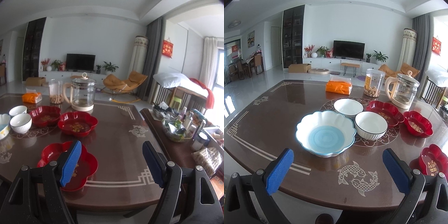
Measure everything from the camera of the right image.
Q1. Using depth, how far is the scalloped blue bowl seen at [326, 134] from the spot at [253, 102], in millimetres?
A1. ~529 millimetres.

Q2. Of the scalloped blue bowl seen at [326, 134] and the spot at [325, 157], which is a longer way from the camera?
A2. The scalloped blue bowl seen at [326, 134].

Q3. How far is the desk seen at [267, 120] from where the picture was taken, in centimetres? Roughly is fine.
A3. ~39 centimetres.

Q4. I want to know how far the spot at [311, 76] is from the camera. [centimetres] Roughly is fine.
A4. ~254 centimetres.

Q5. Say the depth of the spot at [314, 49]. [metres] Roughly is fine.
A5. ~2.78 metres.

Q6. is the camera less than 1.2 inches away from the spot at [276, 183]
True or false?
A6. False.

